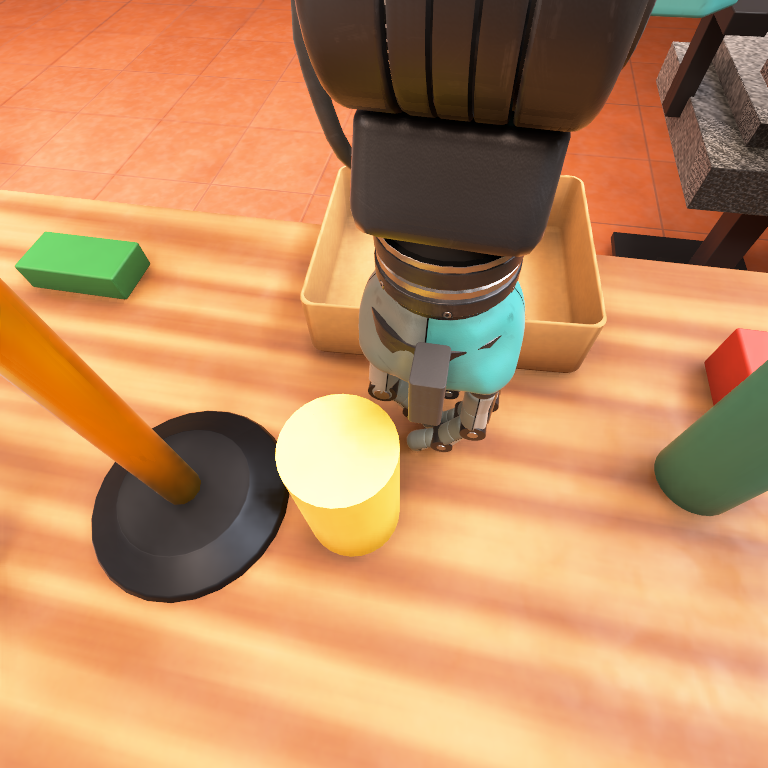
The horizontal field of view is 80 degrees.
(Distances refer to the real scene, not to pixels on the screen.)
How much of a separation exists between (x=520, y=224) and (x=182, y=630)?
262 millimetres

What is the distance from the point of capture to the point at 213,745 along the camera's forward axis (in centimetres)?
22.2

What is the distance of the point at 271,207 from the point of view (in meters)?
1.623

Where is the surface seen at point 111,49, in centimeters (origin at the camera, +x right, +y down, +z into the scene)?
(-141.1, -173.2, 236.0)

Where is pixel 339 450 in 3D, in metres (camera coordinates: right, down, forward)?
(-0.020, 0.030, 0.204)

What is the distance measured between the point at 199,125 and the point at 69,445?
2.063 m

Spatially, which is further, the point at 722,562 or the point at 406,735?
the point at 722,562

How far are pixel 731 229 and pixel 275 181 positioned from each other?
56.37 inches

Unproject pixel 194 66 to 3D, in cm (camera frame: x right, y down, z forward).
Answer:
(-92.8, -155.4, 223.0)

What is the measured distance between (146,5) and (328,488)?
3617 millimetres

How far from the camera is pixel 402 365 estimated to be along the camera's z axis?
203 millimetres

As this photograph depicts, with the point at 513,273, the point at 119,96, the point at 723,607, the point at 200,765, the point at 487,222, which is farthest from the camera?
the point at 119,96

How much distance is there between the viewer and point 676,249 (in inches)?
54.13

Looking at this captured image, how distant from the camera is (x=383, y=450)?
20.3cm

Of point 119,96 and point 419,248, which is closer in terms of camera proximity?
point 419,248

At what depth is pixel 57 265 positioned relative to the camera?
372 millimetres

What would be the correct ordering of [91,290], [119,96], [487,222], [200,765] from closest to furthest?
[487,222], [200,765], [91,290], [119,96]

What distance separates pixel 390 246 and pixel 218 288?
0.888 ft

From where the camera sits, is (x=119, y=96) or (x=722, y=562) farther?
(x=119, y=96)

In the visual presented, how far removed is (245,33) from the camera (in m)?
2.420

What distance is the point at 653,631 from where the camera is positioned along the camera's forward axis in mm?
243

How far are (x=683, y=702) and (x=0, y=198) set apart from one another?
685mm

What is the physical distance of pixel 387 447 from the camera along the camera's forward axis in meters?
0.204
